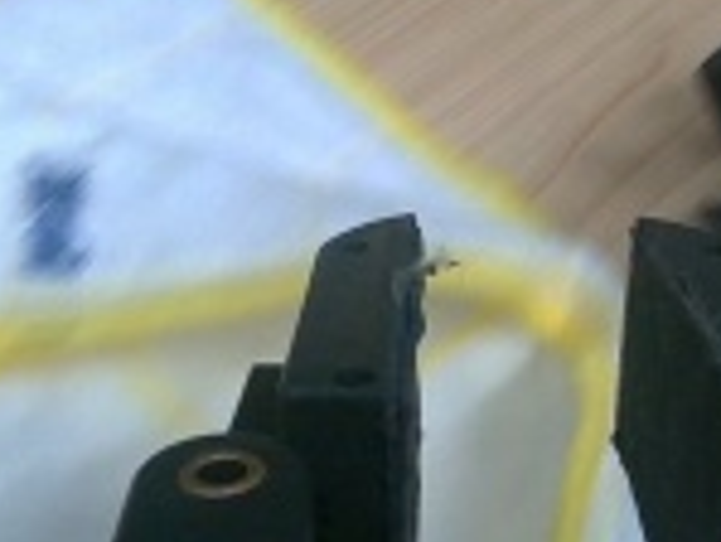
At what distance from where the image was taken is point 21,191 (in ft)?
0.631

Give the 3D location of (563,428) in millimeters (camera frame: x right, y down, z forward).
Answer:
(38, 29, 191)

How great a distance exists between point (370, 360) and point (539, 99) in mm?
173

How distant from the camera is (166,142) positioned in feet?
0.708

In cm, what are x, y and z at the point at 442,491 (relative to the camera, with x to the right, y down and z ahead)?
(1.5, 3.8, 18.1)

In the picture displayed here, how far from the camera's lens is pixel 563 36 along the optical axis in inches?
9.99

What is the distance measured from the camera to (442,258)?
20.6cm

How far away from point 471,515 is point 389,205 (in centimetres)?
6.7

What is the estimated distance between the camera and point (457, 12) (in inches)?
9.97

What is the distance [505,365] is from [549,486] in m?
0.024

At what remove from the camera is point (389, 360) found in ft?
0.261

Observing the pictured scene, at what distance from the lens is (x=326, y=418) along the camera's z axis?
76mm

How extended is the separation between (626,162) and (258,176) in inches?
3.26

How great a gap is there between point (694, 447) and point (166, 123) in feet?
0.522

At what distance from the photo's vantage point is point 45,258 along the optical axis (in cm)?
18.3

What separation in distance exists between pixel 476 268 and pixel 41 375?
8.3 centimetres

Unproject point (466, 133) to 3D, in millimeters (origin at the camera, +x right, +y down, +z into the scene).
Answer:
(24, -31, 233)

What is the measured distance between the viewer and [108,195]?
0.654 ft
